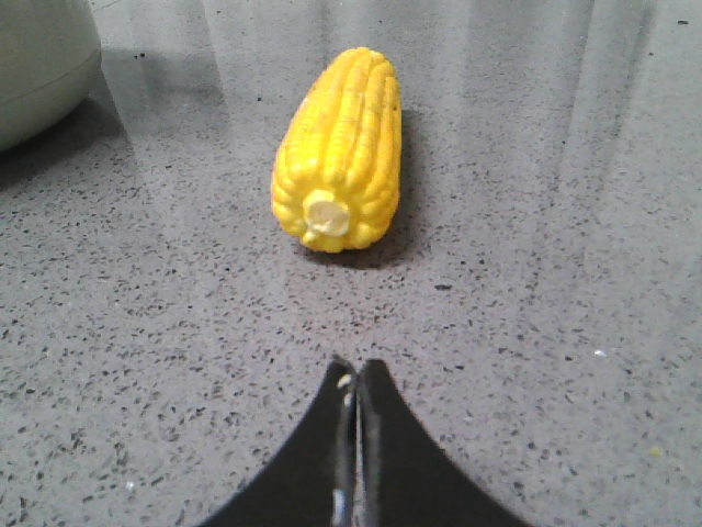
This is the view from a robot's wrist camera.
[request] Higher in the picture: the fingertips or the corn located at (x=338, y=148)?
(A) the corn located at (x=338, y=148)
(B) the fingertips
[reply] A
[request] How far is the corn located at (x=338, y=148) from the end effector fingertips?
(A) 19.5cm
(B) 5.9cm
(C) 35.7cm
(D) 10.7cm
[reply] D
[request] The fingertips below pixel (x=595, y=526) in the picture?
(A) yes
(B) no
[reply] B
